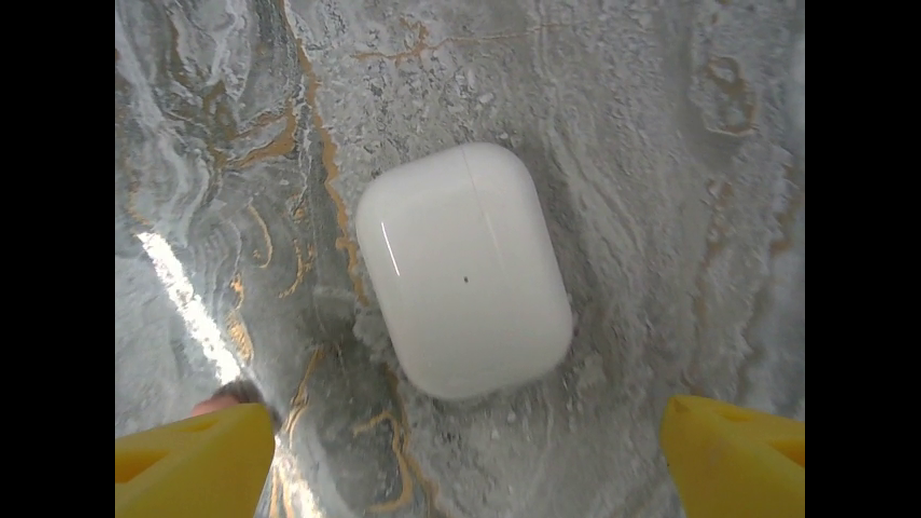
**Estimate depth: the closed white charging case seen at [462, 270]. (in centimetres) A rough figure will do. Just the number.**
10

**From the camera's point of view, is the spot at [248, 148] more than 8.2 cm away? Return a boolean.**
True

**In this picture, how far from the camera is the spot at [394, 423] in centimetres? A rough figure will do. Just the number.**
12

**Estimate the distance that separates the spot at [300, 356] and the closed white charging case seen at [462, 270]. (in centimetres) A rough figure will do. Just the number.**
5

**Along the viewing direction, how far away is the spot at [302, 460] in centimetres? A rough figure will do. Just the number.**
12

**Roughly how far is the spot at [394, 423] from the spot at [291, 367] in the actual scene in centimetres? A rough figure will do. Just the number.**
3

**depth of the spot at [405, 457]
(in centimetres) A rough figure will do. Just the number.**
12

